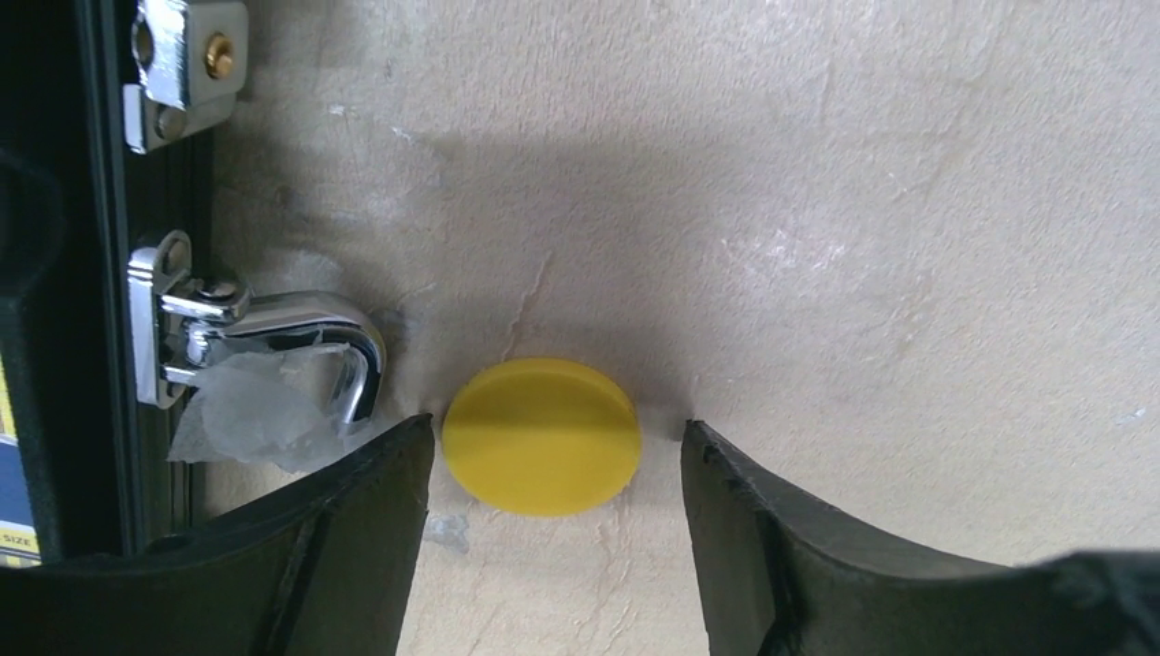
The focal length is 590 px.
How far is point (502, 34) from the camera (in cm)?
10.2
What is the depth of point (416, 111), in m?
0.108
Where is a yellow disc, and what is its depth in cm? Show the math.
Pixel: (542, 431)
Edge pixels: (442, 437), (640, 437)
Apparent size = 640 − 442 = 198 px
True size ≈ 4.8 cm
Distance from the camera = focal length × true size / apparent size = 590 × 4.8 / 198 = 14.3 cm
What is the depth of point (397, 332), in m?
0.134
